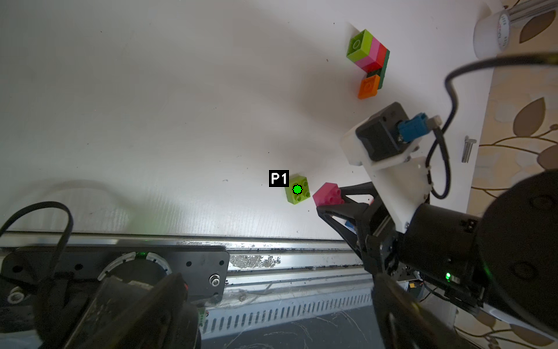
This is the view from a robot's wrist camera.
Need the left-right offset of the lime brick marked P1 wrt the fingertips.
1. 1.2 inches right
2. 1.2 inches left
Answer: 1. 1.2 inches right
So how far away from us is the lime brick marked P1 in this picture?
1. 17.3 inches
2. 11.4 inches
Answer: 2. 11.4 inches
